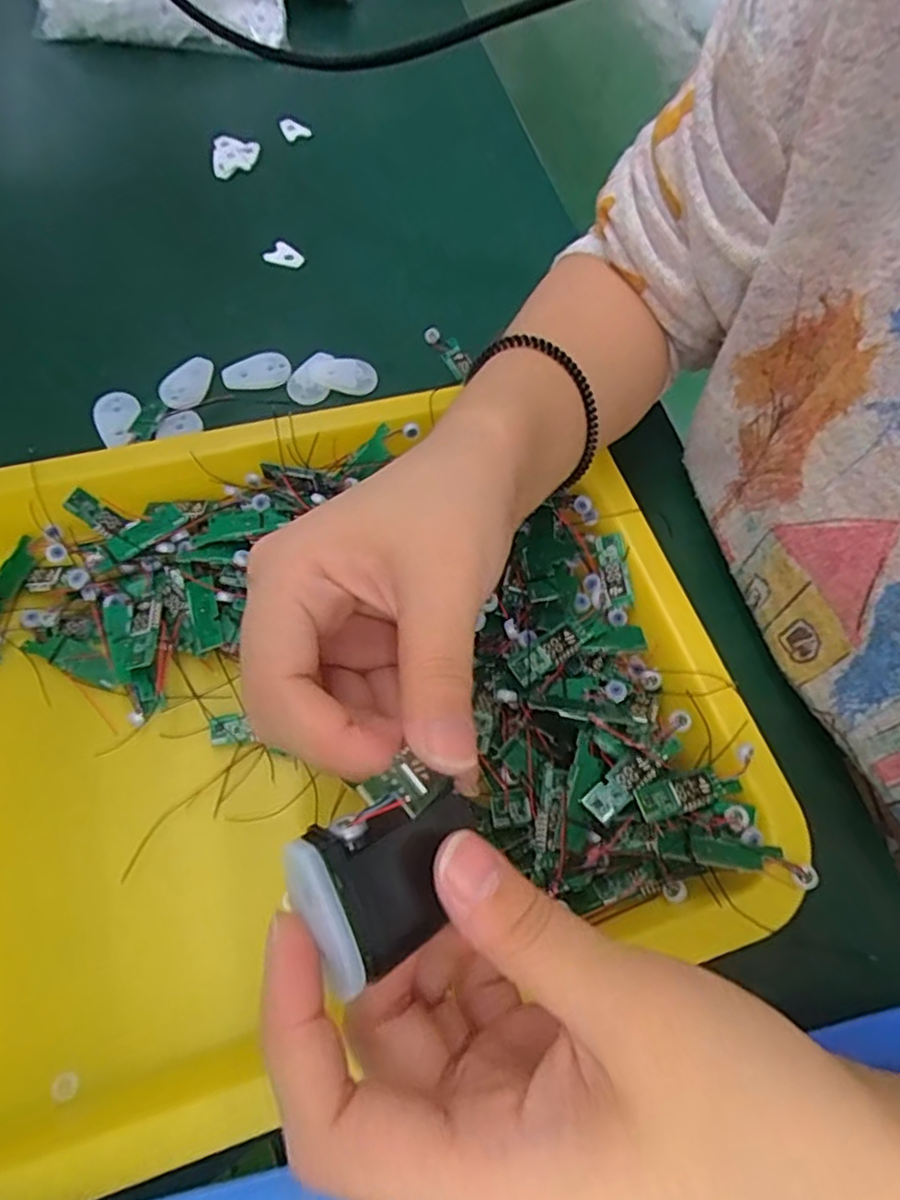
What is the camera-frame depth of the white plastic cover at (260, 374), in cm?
36.9
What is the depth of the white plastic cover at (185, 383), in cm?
35.9
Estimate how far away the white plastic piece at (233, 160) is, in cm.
46.6
